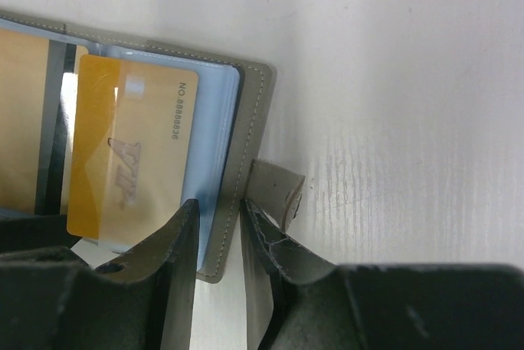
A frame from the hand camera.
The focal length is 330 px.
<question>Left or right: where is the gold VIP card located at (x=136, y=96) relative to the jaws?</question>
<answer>left</answer>
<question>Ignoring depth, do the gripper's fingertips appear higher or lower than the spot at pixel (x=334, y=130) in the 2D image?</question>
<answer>lower</answer>
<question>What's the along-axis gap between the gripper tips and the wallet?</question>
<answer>roughly 4.0 centimeters</answer>
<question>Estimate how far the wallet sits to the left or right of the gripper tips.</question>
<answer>1.0 centimeters right</answer>
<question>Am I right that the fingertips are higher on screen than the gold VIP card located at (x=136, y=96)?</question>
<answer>no</answer>
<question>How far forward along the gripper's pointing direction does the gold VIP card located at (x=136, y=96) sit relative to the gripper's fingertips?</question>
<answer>roughly 3.5 centimeters</answer>
